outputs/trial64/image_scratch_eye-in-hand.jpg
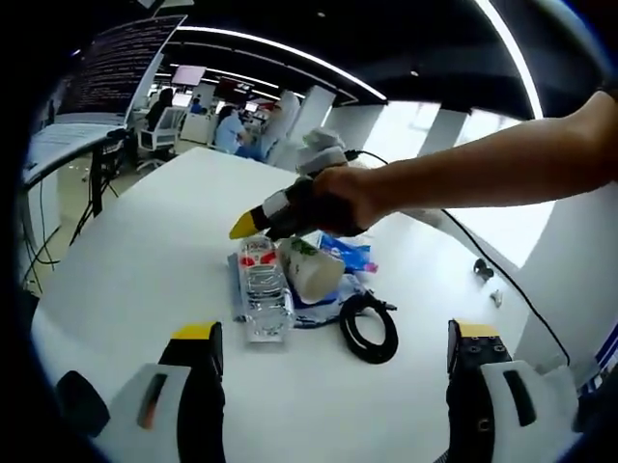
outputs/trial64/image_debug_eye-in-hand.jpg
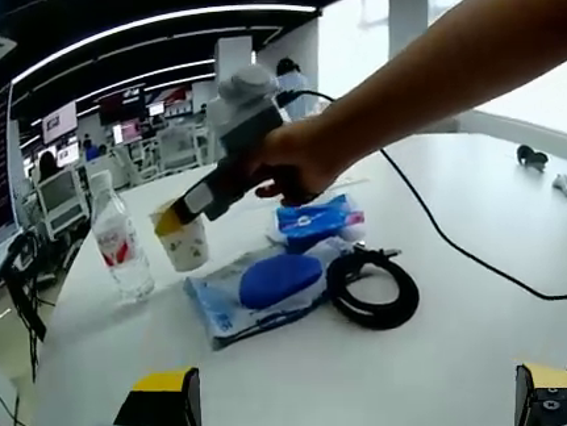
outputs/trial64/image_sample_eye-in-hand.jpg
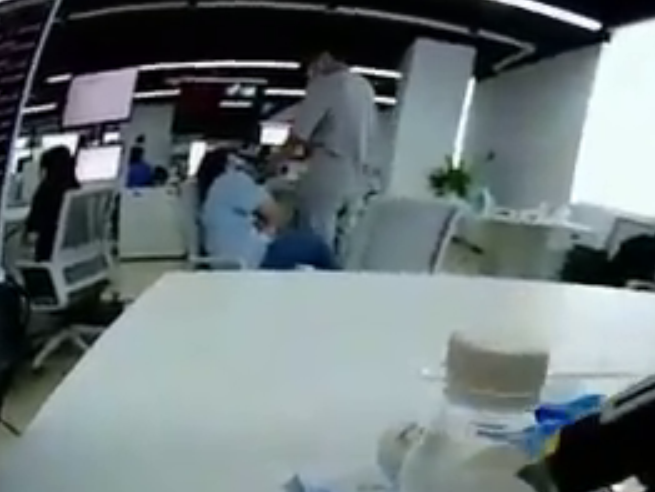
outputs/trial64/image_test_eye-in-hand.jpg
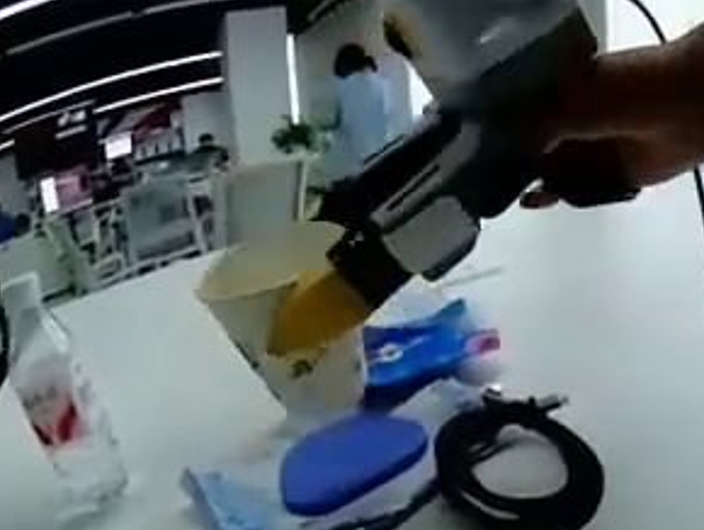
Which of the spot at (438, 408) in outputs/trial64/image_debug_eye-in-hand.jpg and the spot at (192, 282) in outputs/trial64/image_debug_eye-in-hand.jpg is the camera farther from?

the spot at (192, 282) in outputs/trial64/image_debug_eye-in-hand.jpg

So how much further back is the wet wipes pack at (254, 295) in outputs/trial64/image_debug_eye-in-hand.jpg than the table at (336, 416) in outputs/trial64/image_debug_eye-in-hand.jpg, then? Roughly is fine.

approx. 14 cm

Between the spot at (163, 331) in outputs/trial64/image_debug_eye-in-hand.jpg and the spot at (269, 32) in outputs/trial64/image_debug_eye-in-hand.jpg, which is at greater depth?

the spot at (269, 32) in outputs/trial64/image_debug_eye-in-hand.jpg

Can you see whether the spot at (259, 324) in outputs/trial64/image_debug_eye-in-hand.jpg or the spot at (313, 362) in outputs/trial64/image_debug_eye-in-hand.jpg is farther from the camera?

the spot at (259, 324) in outputs/trial64/image_debug_eye-in-hand.jpg

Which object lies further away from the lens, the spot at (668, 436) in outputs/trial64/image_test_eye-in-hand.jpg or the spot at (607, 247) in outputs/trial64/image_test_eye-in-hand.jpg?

the spot at (607, 247) in outputs/trial64/image_test_eye-in-hand.jpg

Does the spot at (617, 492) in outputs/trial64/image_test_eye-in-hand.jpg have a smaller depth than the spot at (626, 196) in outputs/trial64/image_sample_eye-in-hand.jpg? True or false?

true

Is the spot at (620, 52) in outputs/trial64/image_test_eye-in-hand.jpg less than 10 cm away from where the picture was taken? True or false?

false

